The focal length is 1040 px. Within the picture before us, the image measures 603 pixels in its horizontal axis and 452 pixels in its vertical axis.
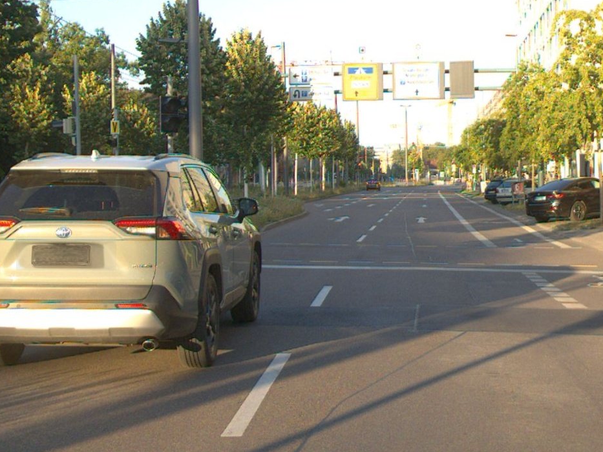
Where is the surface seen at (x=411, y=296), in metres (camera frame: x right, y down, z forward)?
(1.43, 0.87, 13.52)

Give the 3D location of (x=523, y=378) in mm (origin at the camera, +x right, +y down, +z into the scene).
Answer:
(1634, 1074, 7641)

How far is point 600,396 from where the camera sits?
23.2ft

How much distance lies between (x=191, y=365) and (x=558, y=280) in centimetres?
914

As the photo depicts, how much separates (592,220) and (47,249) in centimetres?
2729

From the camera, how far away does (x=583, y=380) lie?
25.1ft

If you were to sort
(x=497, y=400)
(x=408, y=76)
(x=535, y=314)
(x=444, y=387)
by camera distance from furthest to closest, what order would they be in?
1. (x=408, y=76)
2. (x=535, y=314)
3. (x=444, y=387)
4. (x=497, y=400)

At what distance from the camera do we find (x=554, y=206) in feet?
115

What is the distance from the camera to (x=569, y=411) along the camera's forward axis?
6575 millimetres

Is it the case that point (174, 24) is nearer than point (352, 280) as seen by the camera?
No

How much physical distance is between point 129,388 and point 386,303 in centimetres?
553

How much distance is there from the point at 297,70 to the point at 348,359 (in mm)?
47961

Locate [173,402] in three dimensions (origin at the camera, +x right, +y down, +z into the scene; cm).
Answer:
(-87, 115, 729)

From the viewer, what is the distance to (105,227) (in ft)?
24.1

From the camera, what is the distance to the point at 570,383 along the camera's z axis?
24.8ft

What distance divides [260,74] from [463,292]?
29758 millimetres

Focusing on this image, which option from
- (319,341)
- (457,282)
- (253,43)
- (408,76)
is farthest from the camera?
(408,76)

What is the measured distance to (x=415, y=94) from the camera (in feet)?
181

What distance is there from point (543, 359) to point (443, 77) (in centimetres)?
4764

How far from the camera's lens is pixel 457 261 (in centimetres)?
1965

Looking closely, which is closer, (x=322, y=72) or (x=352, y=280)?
(x=352, y=280)

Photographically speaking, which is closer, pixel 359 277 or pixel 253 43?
pixel 359 277

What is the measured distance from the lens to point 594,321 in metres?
10.9
